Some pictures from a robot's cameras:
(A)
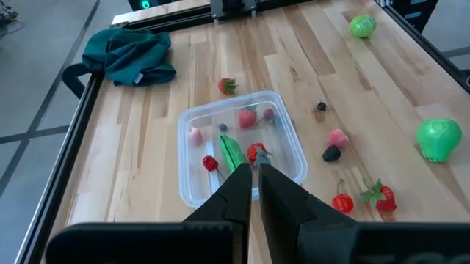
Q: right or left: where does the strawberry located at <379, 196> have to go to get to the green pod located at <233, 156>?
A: Left
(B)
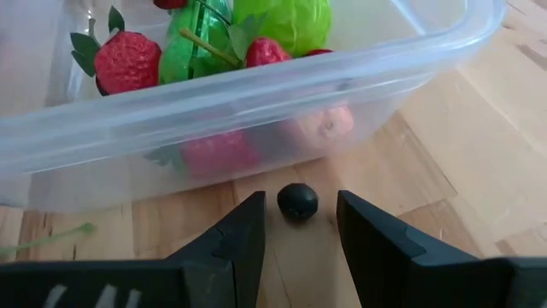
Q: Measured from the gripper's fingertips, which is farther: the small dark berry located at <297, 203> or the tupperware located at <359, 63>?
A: The tupperware
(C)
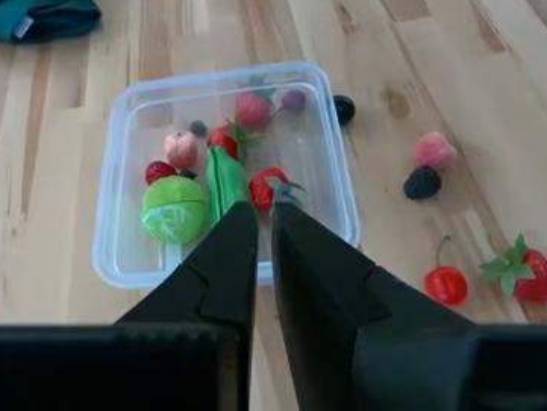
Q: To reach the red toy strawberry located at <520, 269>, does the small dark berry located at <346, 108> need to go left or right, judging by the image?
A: Right
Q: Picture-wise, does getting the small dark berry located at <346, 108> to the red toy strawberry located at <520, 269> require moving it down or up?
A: Down
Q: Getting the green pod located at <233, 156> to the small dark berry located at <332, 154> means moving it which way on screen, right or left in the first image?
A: Right
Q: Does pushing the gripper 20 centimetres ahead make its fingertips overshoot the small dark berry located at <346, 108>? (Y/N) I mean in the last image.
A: N
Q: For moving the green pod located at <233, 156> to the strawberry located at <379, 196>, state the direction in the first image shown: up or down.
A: Down
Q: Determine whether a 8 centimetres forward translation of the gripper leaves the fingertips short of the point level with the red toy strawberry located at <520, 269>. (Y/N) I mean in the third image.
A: Y
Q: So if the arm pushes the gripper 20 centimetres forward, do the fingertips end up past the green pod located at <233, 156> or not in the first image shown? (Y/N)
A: N
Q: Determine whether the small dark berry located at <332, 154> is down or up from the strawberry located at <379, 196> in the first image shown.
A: Up
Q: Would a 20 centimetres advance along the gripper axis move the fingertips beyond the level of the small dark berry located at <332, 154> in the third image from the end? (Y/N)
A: N
